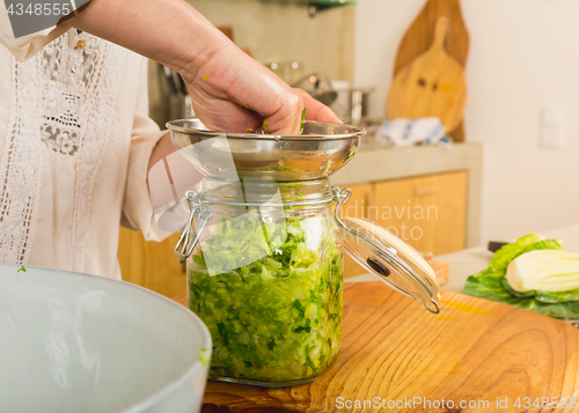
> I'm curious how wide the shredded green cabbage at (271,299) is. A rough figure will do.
11 cm
